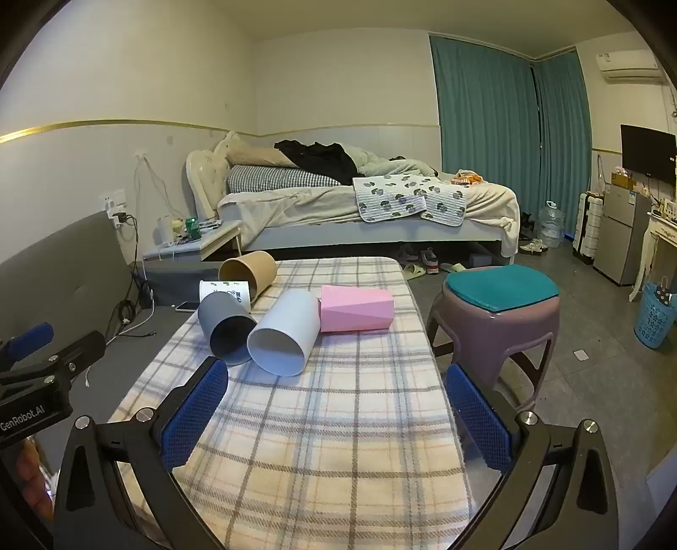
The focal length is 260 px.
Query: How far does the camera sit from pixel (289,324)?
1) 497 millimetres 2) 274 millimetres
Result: 2) 274 millimetres
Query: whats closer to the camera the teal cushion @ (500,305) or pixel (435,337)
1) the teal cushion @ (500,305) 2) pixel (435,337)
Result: 1) the teal cushion @ (500,305)
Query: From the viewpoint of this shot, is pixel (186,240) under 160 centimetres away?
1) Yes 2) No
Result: 1) Yes
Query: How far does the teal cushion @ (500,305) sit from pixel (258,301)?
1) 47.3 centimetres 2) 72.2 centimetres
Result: 1) 47.3 centimetres
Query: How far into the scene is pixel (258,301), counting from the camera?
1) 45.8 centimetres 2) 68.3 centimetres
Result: 1) 45.8 centimetres
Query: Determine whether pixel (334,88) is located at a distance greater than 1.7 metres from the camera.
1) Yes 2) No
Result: 1) Yes
